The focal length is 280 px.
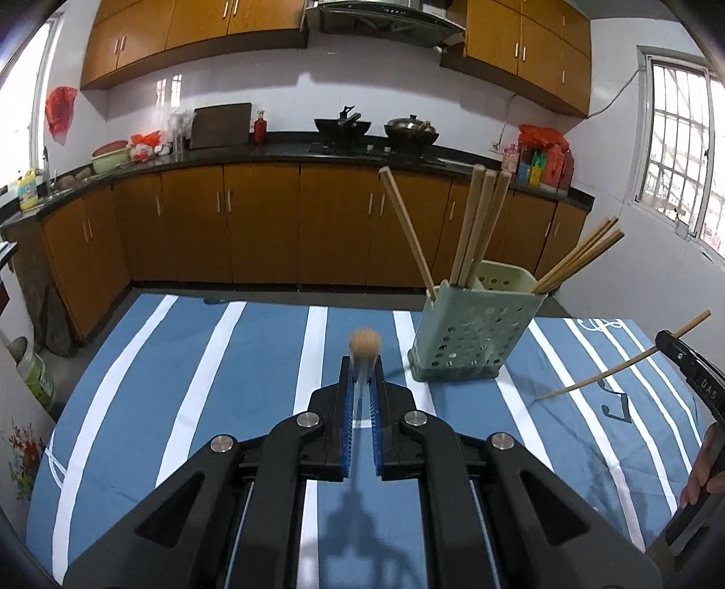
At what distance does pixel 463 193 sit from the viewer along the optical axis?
1.367 metres

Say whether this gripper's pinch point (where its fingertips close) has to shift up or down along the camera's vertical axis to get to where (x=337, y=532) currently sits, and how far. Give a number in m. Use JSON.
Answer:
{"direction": "down", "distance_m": 0.172}

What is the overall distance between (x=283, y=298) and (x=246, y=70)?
154.8 cm

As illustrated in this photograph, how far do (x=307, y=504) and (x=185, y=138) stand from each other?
207.3cm

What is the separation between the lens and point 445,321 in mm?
283

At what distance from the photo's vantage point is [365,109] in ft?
5.078

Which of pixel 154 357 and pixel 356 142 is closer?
pixel 154 357

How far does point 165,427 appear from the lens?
224mm

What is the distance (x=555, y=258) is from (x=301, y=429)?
2.163 meters

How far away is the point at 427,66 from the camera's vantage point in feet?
4.577

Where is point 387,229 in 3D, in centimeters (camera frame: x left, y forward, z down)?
(-13.4, 144.0, -33.9)

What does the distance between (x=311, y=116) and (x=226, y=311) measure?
5.368 feet

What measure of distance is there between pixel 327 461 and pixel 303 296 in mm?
1540

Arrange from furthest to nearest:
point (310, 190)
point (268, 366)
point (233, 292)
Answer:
point (233, 292) → point (310, 190) → point (268, 366)

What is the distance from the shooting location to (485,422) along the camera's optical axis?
11.44 inches

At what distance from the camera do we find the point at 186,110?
4.254 ft

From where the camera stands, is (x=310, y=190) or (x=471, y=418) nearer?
(x=471, y=418)

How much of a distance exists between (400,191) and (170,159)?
131.2 cm

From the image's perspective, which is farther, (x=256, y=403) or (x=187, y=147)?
(x=187, y=147)

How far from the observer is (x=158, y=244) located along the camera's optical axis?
128.9cm

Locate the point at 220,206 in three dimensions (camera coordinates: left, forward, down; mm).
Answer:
(712, 1240, -444)

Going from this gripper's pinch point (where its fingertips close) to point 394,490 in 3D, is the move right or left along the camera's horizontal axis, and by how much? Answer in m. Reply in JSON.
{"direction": "right", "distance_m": 0.031}

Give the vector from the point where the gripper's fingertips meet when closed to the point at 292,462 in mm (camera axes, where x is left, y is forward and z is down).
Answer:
(17, -73, 6)

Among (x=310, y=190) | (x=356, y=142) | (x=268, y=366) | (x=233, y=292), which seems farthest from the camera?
(x=233, y=292)

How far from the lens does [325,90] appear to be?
1.445 metres

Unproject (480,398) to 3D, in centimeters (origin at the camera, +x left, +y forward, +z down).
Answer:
(-15.4, 32.2, 13.5)

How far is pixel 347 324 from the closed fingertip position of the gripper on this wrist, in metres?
0.289
